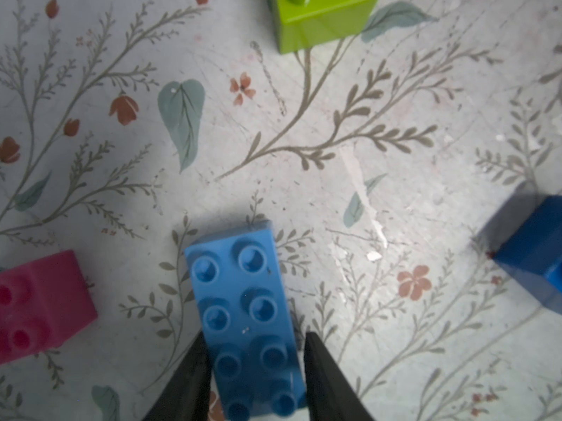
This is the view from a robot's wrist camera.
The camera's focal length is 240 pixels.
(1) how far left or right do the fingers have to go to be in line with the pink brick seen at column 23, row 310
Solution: Left by 3.5 inches.
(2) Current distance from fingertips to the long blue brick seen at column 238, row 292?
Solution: 1.1 inches.
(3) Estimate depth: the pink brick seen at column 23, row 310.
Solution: 3.4 inches.
